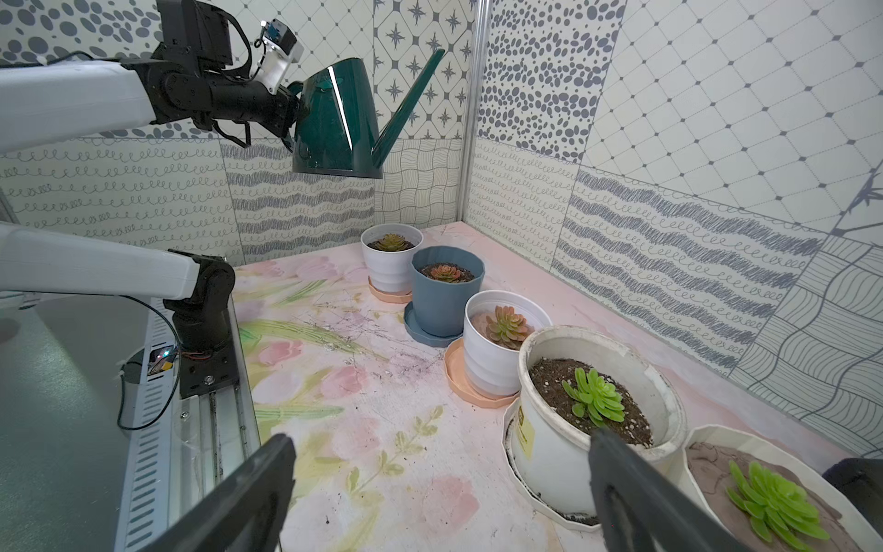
Question: Estimate the left/right move needed to align the gripper with the succulent seen at <773, 502>. Tell me briefly.
Answer: Best guess: 28.3 cm to the right.

Question: how far ahead of the gripper tips is the succulent seen at <773, 502> along its axis
Tell me briefly.
Answer: I'd say 9.1 cm.

Question: What's the image-vertical offset of the succulent seen at <773, 502> from the gripper's line in the wrist camera? Tell me briefly.
Answer: Target offset 19.3 cm down.

